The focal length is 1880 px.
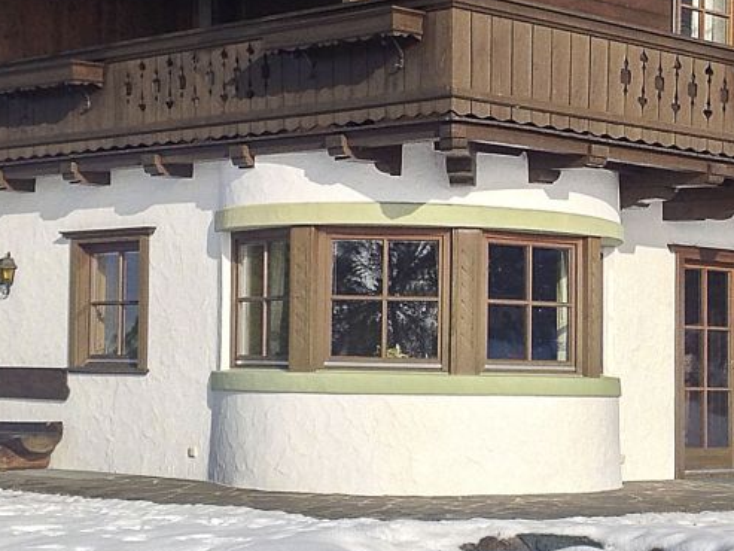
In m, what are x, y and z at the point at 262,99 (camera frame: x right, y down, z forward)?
(-0.78, -1.33, 14.32)

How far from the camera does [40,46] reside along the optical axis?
17.2 metres

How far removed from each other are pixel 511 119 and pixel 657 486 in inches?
146

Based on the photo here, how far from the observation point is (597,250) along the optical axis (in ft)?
48.4

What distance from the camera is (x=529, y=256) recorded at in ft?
47.7

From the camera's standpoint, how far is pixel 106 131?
51.8 ft

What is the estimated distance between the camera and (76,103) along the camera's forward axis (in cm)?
1614

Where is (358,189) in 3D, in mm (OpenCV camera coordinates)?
(-64, -644, 14190)

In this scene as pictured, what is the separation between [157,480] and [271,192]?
8.41 ft

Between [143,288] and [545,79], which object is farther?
[143,288]

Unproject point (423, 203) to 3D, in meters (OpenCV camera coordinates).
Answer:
(0.42, -0.54, 14.07)

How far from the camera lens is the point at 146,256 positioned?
15.9 m

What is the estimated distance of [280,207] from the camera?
47.5 feet

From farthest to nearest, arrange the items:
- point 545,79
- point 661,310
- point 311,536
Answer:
point 661,310 > point 545,79 > point 311,536

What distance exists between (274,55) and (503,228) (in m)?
2.15

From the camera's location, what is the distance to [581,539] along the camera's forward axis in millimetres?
10923

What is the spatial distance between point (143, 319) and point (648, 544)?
6.36m

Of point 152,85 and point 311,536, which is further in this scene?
point 152,85

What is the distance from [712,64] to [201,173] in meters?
4.21

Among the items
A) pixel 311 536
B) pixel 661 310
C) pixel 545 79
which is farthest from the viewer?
pixel 661 310

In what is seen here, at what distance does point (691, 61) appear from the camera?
14415 millimetres

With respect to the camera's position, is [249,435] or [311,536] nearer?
[311,536]

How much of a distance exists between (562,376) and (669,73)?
2.46 metres
